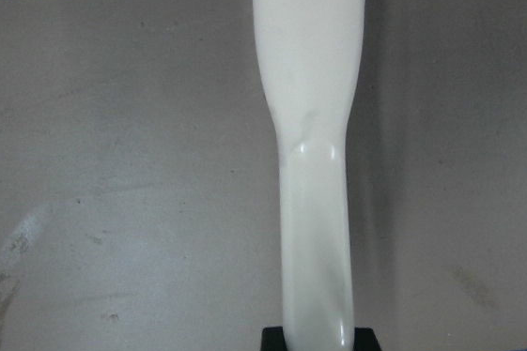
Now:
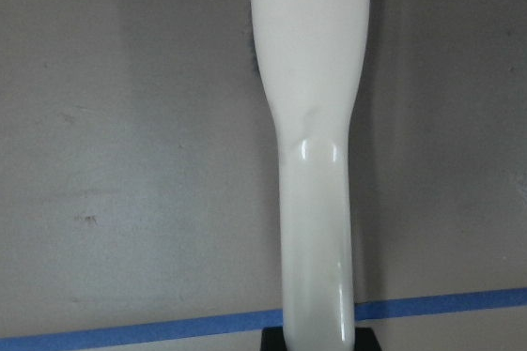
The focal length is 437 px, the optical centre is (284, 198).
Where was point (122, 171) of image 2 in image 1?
[139, 277]
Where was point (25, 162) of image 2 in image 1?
[62, 273]
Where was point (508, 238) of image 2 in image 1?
[454, 317]
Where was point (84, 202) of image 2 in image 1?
[109, 302]
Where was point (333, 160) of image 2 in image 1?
moved
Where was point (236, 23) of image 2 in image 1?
[228, 162]
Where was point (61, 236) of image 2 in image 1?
[91, 330]
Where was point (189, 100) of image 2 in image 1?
[192, 221]
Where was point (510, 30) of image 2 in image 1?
[445, 157]
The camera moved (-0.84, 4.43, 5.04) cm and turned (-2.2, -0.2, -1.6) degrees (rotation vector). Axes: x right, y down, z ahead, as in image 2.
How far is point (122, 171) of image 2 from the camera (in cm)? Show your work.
In image 1: (139, 277)
Lens distortion: small
Corrected for the turn = (139, 277) rotated by (2.2, 0.2, 1.6) degrees = (140, 256)
Parallax in y = 256 - 171 = 85 px
Pixels from centre = 256 - 198 = 58 px
Depth = (focal length * move down - pixels from centre * move ahead) / parallax = (437 * 4.43 - 58 * 5.04) / 85 = (1935.91 - 292.32) / 85 = 1643.59 / 85 = 19.3 cm
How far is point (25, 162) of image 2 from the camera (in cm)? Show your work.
In image 1: (62, 273)
Lens distortion: small
Corrected for the turn = (62, 273) rotated by (2.2, 0.2, 1.6) degrees = (63, 250)
Parallax in y = 250 - 162 = 88 px
Pixels from centre = 250 - 198 = 52 px
Depth = (focal length * move down - pixels from centre * move ahead) / parallax = (437 * 4.43 - 52 * 5.04) / 88 = (1935.91 - 262.08) / 88 = 1673.83 / 88 = 19.0 cm
